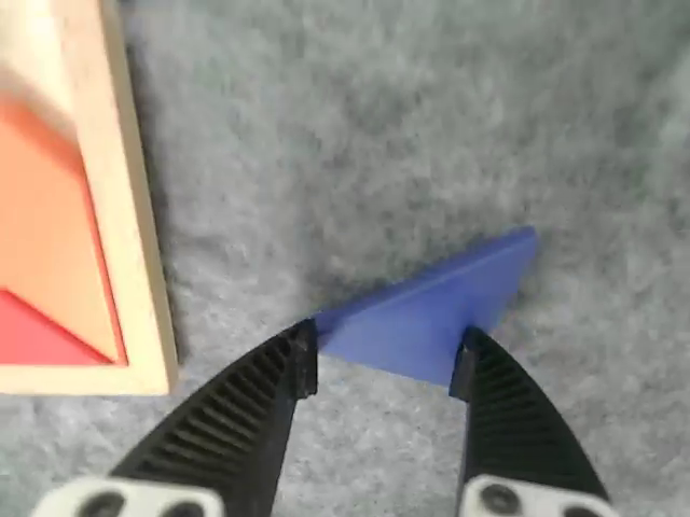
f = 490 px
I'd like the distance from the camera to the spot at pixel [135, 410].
about 145 millimetres
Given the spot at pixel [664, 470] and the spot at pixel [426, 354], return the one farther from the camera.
the spot at pixel [664, 470]
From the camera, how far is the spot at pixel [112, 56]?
about 96 millimetres
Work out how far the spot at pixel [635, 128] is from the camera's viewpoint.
about 103 millimetres
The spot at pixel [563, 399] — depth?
about 134 millimetres
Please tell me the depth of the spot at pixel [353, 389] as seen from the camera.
about 137 millimetres
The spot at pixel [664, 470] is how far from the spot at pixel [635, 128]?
about 105 millimetres
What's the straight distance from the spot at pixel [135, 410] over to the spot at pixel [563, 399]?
about 122 millimetres
